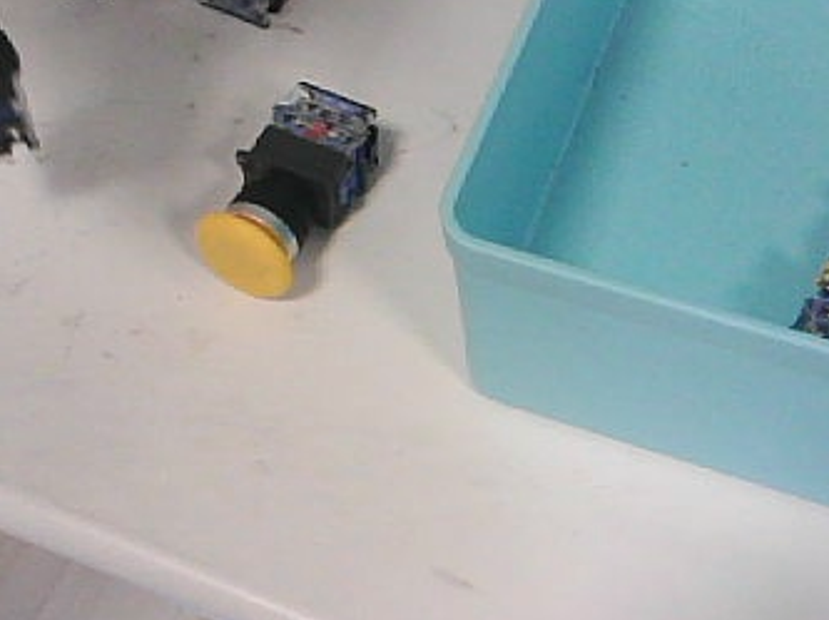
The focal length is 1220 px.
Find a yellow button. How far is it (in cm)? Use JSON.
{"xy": [237, 247], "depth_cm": 42.5}
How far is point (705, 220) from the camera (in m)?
0.46
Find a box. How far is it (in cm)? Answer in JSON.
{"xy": [758, 48], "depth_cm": 49.9}
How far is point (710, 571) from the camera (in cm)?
40.5
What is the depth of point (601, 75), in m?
0.49
